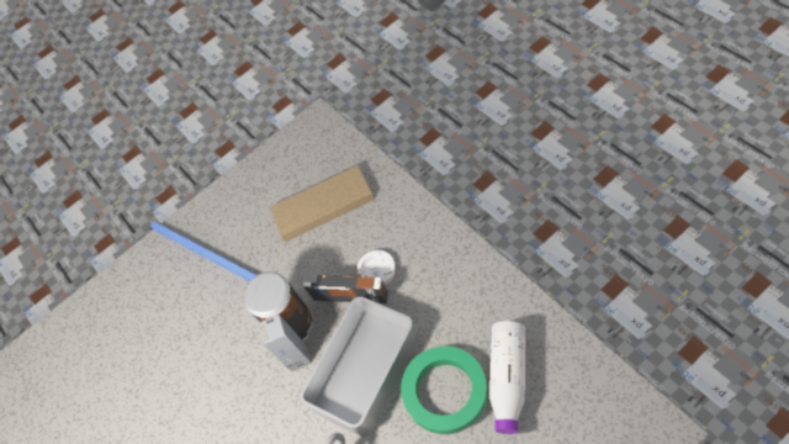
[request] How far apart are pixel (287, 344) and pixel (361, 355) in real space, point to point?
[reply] 12 centimetres
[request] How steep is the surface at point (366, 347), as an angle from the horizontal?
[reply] 0 degrees
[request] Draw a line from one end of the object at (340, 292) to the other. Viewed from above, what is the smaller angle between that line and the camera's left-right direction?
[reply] 7 degrees
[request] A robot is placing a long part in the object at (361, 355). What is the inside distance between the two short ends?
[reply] 16 centimetres
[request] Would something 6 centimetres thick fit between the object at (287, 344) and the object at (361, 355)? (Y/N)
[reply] N
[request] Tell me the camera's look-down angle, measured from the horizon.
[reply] 58 degrees
